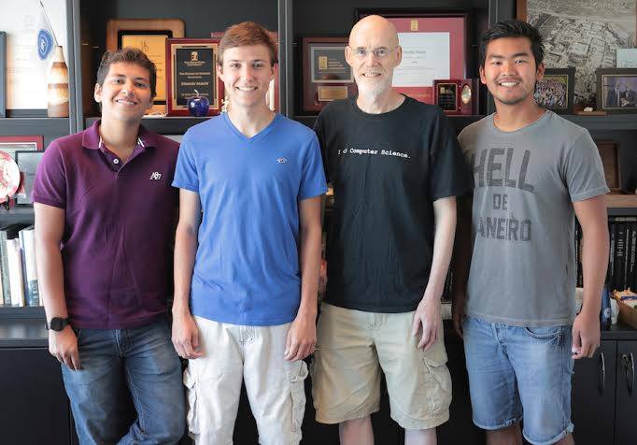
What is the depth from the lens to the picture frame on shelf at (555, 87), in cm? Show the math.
Edges: (558, 68), (558, 113)
Actual size across the view ≈ 17.4 cm
Apparent size = 113 − 68 = 45 px
Focal length ≈ 680 px
Depth = focal length × actual size ÷ apparent size = 680 × 17.4 ÷ 45 = 262.9 cm
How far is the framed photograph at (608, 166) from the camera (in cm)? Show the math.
Edges: (603, 140), (616, 191)
Actual size across the view ≈ 21.6 cm
Apparent size = √((616 − 603)² + (191 − 140)²) = 53 px
Depth = focal length × actual size ÷ apparent size = 680 × 21.6 ÷ 53 = 277.1 cm
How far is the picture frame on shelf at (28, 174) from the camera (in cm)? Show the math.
Edges: (28, 151), (28, 205)
Actual size across the view ≈ 21.2 cm
Apparent size = 205 − 151 = 54 px
Depth = focal length × actual size ÷ apparent size = 680 × 21.2 ÷ 54 = 267.0 cm
